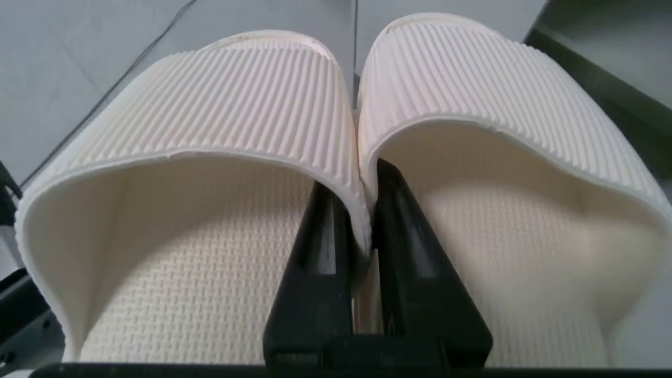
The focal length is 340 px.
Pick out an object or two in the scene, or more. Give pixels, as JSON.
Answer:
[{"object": "white slippers", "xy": [347, 158]}]

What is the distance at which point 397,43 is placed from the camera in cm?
15.3
